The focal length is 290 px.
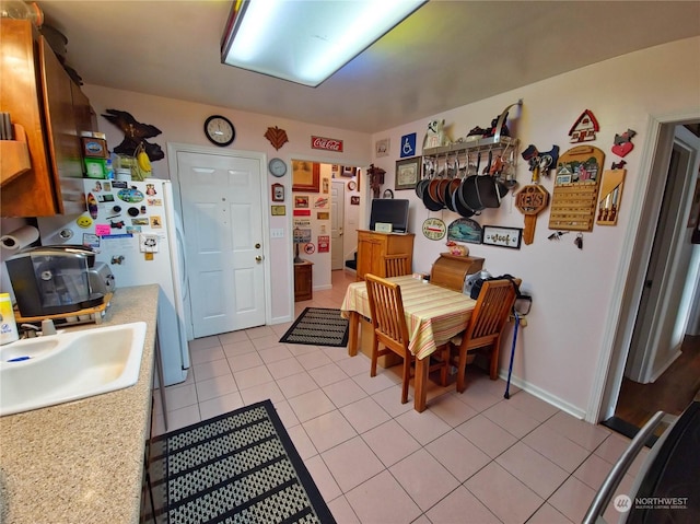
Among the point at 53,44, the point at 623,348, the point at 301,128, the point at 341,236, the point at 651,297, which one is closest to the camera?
the point at 53,44

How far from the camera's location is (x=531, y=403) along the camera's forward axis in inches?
89.3

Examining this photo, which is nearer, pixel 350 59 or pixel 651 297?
pixel 350 59

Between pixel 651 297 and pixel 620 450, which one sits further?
pixel 651 297

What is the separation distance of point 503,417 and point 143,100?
3934 mm

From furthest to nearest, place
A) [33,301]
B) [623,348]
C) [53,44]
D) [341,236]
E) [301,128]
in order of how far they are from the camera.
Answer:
[341,236]
[301,128]
[623,348]
[53,44]
[33,301]

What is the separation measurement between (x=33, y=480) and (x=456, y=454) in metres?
1.89

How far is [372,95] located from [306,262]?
278 centimetres

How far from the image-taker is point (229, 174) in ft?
10.1

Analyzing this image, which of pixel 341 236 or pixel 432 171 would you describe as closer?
pixel 432 171

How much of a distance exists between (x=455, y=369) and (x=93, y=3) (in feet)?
11.0

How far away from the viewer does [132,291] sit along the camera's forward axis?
2008 millimetres

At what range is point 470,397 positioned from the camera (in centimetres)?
231

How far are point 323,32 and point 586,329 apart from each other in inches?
98.3

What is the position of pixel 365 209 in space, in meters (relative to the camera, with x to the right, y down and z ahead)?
(0.22, -0.74, 4.10)

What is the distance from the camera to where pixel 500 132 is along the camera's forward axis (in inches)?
89.8

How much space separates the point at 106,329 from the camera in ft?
4.41

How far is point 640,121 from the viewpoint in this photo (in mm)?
1742

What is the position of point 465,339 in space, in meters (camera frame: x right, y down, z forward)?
(0.89, 0.60, 2.23)

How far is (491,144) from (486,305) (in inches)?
50.9

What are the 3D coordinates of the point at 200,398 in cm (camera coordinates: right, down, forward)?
(-115, 105, 223)

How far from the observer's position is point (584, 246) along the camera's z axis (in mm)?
2010

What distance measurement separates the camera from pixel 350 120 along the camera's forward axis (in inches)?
129
